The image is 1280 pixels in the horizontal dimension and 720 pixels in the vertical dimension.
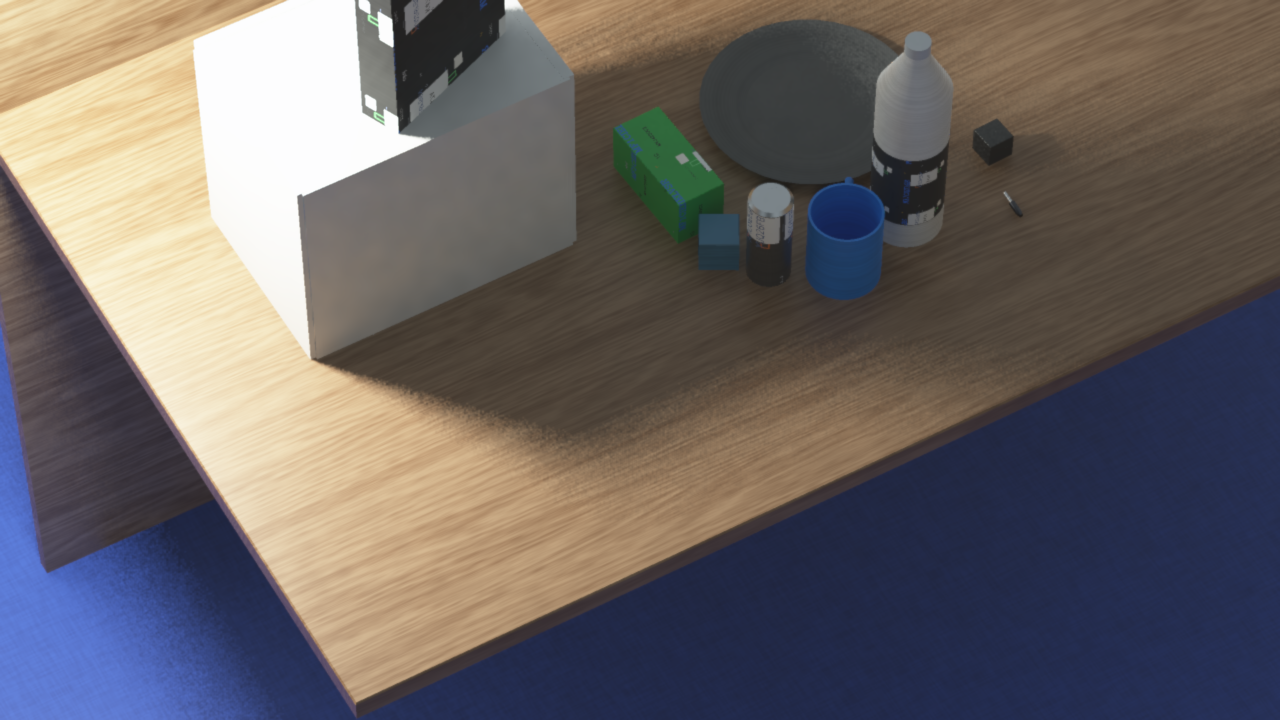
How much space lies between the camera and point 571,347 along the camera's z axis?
5.409 metres

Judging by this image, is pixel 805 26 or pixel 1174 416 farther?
pixel 1174 416

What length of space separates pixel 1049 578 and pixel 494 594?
1.351 meters

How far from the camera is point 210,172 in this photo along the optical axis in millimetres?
5452

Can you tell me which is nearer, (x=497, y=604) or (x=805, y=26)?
(x=497, y=604)

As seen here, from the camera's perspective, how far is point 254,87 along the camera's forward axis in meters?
5.266

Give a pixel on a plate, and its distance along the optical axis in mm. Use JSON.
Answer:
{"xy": [796, 100], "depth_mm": 5640}

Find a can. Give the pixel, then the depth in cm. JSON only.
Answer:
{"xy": [769, 234], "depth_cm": 538.4}

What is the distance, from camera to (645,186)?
5.516 metres

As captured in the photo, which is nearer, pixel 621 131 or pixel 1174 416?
pixel 621 131

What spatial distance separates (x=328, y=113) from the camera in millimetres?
5243

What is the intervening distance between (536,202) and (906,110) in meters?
0.443

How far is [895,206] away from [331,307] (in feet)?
2.192

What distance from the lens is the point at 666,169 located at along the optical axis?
5.484 metres

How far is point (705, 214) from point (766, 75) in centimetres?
27.1

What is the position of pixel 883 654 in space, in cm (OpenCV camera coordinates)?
(32.5, 39.3, 626.0)

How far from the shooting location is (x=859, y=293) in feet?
17.880

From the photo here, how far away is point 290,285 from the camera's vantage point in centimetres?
534.3

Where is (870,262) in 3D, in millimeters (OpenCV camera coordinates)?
(266, -113, 5417)
